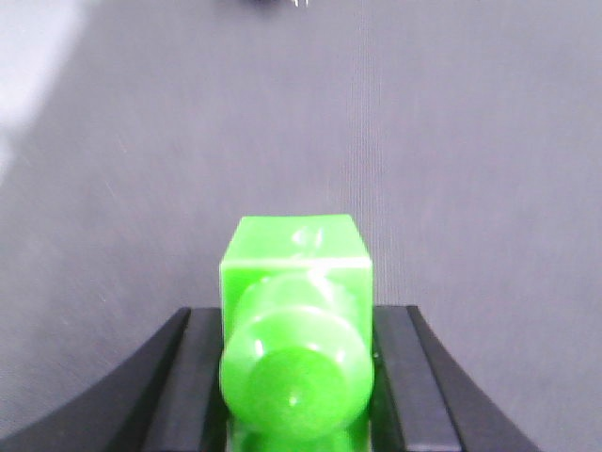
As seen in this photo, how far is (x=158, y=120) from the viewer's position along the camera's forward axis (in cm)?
39.4

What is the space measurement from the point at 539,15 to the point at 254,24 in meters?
0.297

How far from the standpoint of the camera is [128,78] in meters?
0.421

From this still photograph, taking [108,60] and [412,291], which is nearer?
[412,291]

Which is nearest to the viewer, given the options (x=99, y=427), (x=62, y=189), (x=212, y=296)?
(x=99, y=427)

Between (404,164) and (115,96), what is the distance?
10.02 inches

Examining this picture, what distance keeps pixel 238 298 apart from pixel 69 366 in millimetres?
238

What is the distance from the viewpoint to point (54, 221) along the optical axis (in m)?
0.338

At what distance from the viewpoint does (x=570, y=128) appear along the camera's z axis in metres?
0.404

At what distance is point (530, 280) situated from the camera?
0.324 meters

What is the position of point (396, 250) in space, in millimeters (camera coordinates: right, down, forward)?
(76, 33, 333)

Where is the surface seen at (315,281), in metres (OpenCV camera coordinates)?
(0.005, 0.016, 0.095)

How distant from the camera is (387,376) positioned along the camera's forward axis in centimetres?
8.6

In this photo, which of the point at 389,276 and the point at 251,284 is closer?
the point at 251,284

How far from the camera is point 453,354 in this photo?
0.964 ft

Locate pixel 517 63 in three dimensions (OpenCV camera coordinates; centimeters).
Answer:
(21.7, -13.5, 44.8)

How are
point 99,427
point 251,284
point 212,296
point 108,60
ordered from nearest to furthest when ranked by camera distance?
point 99,427 → point 251,284 → point 212,296 → point 108,60

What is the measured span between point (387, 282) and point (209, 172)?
0.158m

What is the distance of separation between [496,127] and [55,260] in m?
0.362

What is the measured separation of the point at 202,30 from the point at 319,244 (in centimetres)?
40.8

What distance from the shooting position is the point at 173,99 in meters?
0.407

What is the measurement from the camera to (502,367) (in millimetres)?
290

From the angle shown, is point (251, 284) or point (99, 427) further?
point (251, 284)
